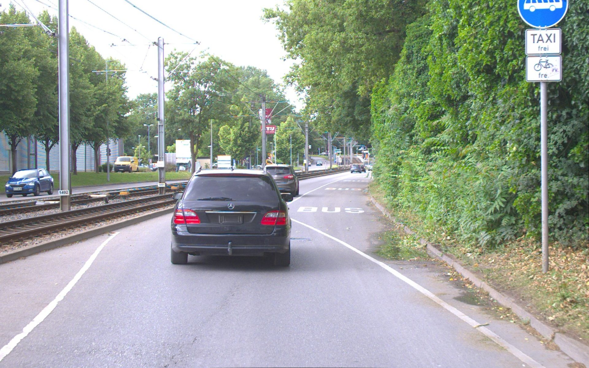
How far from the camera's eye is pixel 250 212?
47.1 feet

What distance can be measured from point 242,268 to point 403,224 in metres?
11.7

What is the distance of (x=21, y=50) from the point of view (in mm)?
68918

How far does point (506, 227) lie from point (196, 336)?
24.8 feet

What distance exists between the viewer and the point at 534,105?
13.8 meters

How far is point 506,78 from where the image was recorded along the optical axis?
15028 millimetres

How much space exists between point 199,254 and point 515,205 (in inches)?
186

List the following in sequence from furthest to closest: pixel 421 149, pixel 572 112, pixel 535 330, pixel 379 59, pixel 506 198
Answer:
pixel 379 59 > pixel 421 149 > pixel 506 198 > pixel 572 112 > pixel 535 330

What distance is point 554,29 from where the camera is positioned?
41.3ft

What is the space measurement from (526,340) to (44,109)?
71863mm

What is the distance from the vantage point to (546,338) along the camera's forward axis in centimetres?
940

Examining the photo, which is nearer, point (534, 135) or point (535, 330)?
point (535, 330)

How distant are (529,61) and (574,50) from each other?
63.2 inches

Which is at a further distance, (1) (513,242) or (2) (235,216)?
(1) (513,242)

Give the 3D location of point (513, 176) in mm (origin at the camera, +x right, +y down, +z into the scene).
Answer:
(3271, -53, 15597)

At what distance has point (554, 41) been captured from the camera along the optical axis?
12583 mm

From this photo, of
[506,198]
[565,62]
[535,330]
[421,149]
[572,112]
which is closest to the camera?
[535,330]

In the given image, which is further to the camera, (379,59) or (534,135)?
(379,59)

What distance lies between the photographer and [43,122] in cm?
7718

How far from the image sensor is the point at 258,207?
14.4m

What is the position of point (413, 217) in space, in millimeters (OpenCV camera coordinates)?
(2954, 915, 25748)

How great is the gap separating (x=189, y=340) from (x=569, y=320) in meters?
3.40

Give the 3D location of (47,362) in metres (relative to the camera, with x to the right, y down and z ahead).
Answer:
(-1.89, 1.40, 8.11)
